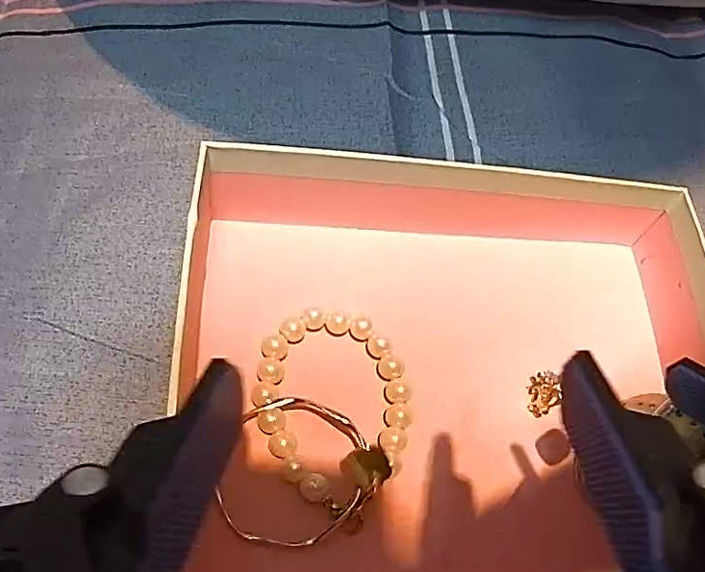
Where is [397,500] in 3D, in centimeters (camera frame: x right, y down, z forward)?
(1.5, 7.7, 20.0)

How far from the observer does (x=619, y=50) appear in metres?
0.312

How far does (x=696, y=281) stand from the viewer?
0.214 m

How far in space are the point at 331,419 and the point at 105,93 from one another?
18.7 cm

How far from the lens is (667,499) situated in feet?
0.244

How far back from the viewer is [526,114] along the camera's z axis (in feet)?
0.936

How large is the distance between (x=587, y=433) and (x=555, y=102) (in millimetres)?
235

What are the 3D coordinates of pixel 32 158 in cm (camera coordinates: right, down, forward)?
(-15.0, -5.4, 24.1)

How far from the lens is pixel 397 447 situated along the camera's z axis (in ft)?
0.680

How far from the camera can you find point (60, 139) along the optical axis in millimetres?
246

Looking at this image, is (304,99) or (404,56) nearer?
(304,99)

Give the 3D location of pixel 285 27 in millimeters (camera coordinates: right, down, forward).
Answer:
(-38, -135, 290)

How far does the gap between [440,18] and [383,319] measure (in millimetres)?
185

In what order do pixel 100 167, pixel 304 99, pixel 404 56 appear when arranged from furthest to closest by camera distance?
pixel 404 56
pixel 304 99
pixel 100 167

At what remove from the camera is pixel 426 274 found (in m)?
0.241

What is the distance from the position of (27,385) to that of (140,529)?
0.151 meters

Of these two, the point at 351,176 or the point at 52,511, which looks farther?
the point at 351,176

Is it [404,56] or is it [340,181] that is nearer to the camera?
[340,181]

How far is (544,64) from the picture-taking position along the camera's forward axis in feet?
0.984

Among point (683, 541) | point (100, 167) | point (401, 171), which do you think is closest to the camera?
point (683, 541)

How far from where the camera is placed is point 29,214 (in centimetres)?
22.8

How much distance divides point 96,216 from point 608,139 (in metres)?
0.253

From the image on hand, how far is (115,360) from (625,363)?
0.678 feet
